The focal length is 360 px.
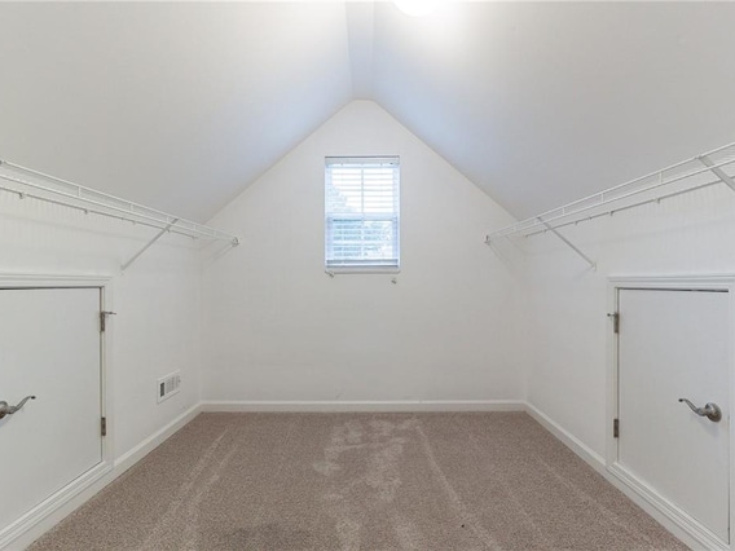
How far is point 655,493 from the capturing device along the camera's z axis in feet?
5.92

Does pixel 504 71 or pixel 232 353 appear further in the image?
pixel 232 353

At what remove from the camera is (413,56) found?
7.39 feet

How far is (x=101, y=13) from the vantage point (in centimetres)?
126

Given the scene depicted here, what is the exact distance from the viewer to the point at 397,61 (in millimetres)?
2445

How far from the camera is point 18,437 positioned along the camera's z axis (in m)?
1.58

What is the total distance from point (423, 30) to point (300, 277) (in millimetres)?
2130

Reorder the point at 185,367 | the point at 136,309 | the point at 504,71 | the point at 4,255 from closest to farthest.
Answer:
the point at 4,255 → the point at 504,71 → the point at 136,309 → the point at 185,367

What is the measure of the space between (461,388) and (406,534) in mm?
1773

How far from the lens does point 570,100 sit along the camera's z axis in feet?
5.57

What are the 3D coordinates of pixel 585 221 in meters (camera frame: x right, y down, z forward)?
(1.43, -0.35, 2.39)

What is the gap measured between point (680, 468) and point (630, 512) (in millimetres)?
354

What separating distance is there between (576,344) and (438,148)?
1.93 m

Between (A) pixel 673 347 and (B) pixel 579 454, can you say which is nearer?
(A) pixel 673 347

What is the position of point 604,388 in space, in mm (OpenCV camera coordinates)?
(1444, 690, 2215)

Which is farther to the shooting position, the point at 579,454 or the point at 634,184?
the point at 579,454

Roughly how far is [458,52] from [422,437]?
2.52 metres

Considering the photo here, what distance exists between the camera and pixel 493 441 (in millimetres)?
2640

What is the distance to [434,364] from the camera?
3.32 m

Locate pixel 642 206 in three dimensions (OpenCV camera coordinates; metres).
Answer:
(1.44, -0.36, 1.91)

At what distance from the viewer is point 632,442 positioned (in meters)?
2.00

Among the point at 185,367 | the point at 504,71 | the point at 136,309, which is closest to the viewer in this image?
the point at 504,71

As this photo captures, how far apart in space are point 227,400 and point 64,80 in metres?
2.71
